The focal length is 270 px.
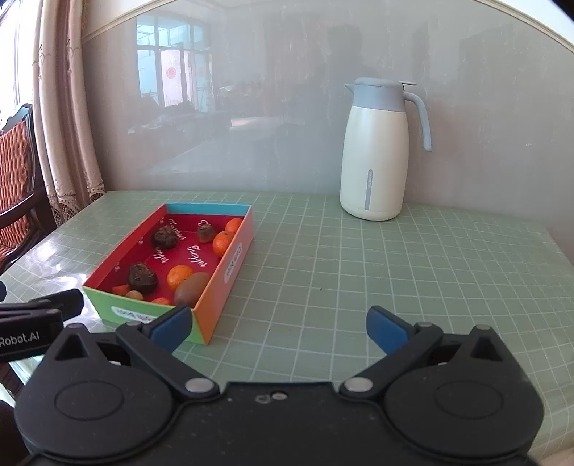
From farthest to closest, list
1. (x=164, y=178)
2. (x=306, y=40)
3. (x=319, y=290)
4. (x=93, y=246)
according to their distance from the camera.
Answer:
(x=164, y=178) > (x=306, y=40) > (x=93, y=246) > (x=319, y=290)

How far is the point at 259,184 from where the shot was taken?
0.657 meters

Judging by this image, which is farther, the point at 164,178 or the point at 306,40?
the point at 164,178

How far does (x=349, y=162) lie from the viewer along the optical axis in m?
0.481

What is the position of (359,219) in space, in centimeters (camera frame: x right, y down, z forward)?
(14.2, -2.7, 51.4)

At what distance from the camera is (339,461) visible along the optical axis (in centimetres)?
3.4

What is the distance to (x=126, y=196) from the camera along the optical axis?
0.655 meters

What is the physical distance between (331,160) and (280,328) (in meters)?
0.421

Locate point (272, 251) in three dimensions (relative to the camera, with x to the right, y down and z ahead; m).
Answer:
(-0.023, 0.029, 0.426)

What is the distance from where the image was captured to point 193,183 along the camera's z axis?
691mm

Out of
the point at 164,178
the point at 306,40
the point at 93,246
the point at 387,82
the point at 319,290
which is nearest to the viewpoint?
the point at 319,290

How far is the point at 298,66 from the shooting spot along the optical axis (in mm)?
505

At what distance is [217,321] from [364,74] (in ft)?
1.766

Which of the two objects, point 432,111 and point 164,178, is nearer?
point 432,111

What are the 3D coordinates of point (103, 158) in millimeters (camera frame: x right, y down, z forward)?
(-594, -251, 706)

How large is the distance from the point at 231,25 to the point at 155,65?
0.230 m

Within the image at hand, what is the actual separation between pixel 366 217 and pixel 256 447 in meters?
0.492

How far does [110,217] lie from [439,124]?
0.787 m

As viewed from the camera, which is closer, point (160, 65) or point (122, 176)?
point (160, 65)

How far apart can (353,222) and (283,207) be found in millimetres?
148

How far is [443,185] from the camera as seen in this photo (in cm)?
55.4

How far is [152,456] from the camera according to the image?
31 mm

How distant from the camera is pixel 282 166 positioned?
62.4 cm
